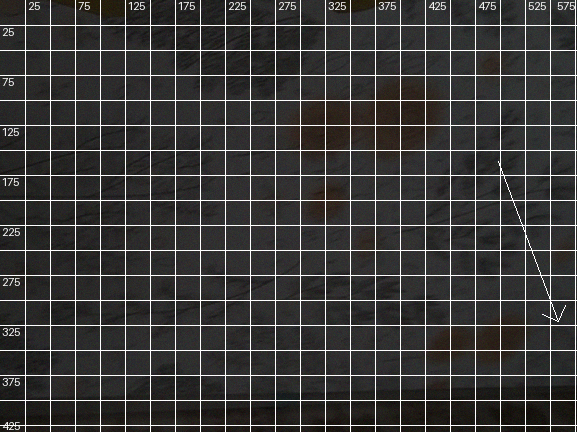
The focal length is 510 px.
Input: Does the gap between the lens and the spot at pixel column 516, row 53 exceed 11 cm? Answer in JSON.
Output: {"value": true}
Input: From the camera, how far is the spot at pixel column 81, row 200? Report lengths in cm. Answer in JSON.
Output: {"value_cm": 21.4}
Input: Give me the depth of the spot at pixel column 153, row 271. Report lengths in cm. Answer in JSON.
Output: {"value_cm": 24.1}
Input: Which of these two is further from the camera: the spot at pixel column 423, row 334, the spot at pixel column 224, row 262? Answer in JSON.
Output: {"value": "spot at pixel column 423, row 334"}
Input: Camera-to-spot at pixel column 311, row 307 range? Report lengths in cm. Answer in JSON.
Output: {"value_cm": 28.4}
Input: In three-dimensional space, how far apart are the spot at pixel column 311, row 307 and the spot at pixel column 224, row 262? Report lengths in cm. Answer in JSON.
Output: {"value_cm": 6.0}
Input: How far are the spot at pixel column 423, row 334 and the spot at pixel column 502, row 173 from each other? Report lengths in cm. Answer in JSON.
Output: {"value_cm": 10.7}
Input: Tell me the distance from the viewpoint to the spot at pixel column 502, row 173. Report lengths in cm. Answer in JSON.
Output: {"value_cm": 28.8}
